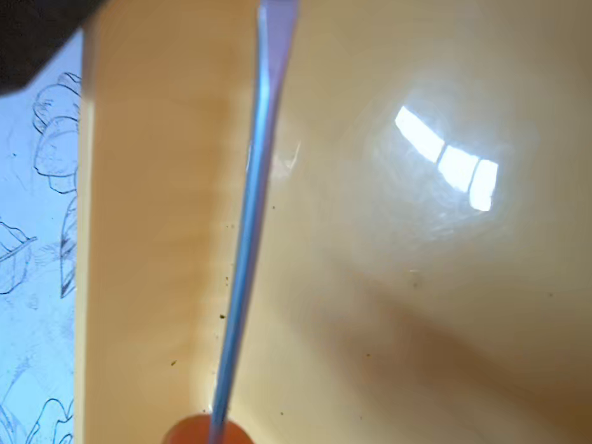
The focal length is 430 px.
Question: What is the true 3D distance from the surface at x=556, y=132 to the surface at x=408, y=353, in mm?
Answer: 73 mm or so.

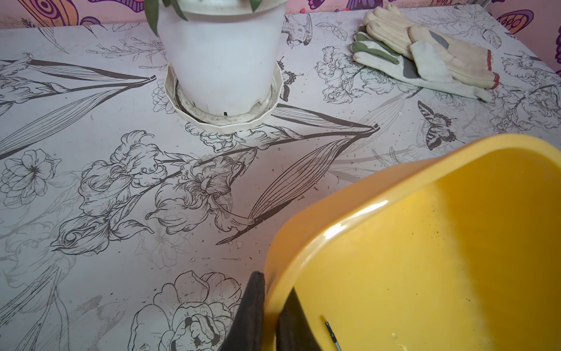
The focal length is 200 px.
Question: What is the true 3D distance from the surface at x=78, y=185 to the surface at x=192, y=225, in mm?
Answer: 137 mm or so.

